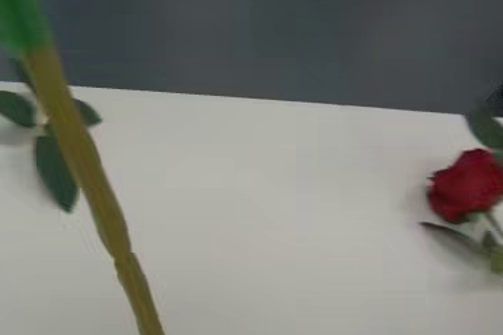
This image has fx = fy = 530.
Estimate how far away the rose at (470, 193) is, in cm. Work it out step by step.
Real size: about 5.9 cm
Edge pixels: (451, 166), (483, 211)
Size in the image = sqrt((483 - 451)^2 + (211 - 166)^2) = 55 px
Distance = focal length * real size / size in the image = 530 * 5.9 / 55 = 56.9 cm
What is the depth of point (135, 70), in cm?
167.3
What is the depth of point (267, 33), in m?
2.03
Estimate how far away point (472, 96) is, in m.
2.25
